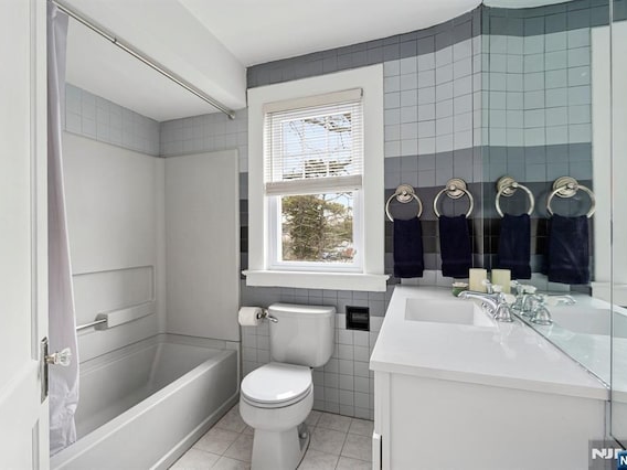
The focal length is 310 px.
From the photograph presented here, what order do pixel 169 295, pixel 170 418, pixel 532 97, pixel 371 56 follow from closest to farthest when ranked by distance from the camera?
1. pixel 532 97
2. pixel 170 418
3. pixel 371 56
4. pixel 169 295

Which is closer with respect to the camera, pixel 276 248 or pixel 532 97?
pixel 532 97

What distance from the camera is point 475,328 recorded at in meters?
1.15

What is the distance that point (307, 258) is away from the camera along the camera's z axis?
2.22m

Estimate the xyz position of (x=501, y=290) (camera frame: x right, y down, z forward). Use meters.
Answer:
(0.85, 0.25, 1.45)

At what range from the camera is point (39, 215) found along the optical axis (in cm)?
82

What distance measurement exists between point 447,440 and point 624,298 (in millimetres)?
542

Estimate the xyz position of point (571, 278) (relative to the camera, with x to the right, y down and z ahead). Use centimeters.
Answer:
(86, 15, 108)

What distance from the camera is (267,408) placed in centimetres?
151

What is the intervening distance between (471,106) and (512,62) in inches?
14.1

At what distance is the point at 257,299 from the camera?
7.47 feet

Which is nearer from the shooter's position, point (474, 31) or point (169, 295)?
point (474, 31)

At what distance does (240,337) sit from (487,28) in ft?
8.01

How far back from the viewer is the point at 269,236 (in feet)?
7.50

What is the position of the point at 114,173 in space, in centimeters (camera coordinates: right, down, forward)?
(-143, -44, 221)

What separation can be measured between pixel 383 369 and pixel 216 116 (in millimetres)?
2211

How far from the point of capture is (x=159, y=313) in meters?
2.52

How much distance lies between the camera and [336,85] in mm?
2059

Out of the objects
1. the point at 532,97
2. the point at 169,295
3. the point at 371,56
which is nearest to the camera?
the point at 532,97

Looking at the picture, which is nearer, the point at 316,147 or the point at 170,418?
the point at 170,418

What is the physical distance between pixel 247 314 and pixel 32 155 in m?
1.56

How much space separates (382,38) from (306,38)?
476 mm

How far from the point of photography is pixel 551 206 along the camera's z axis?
1.19 m
